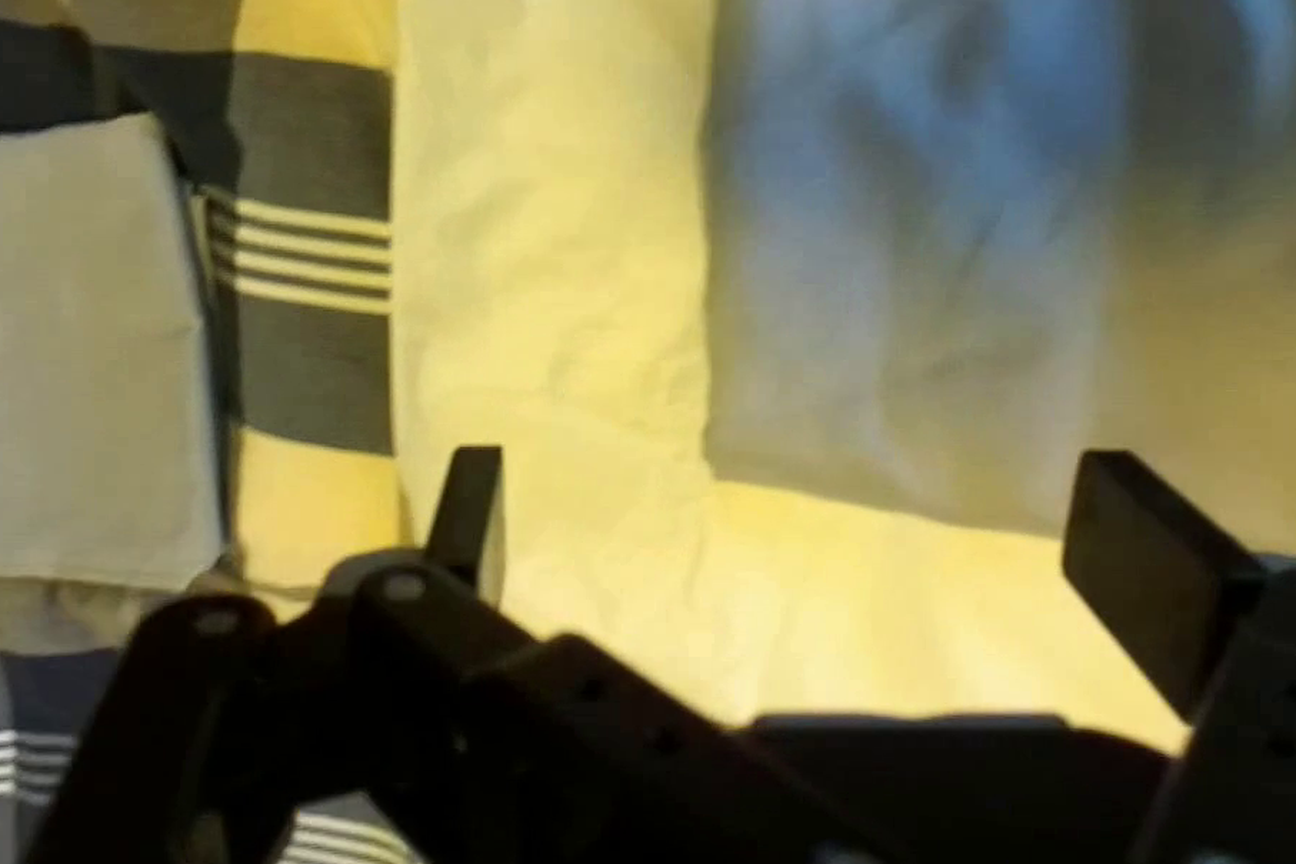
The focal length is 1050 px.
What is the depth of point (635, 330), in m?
0.342
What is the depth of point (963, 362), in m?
0.289
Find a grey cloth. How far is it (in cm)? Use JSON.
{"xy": [32, 269], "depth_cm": 46.7}
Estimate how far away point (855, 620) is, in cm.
34.2
